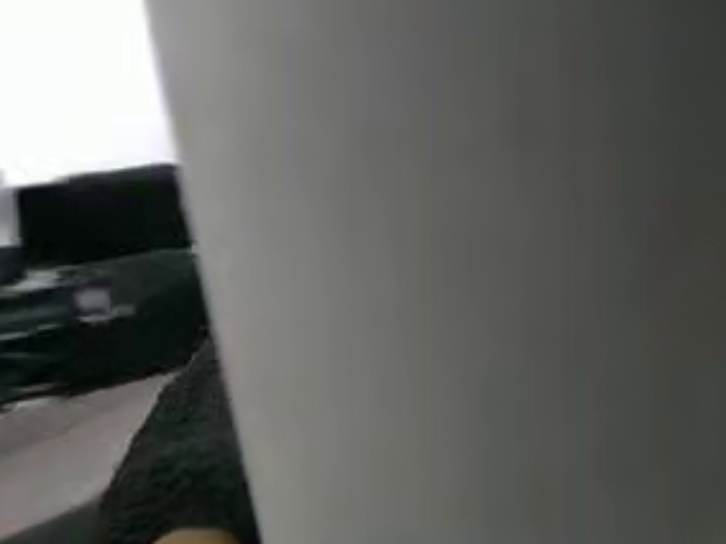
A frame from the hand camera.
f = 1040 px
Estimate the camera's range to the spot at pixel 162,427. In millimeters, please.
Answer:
78mm
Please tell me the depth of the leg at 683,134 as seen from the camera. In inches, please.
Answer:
1.7in
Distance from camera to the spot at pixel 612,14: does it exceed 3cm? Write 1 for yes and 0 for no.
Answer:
1
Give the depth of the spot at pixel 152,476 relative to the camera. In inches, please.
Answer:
2.9in
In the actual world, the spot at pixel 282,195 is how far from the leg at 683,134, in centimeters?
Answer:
2.0cm
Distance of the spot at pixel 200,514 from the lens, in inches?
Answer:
2.8in
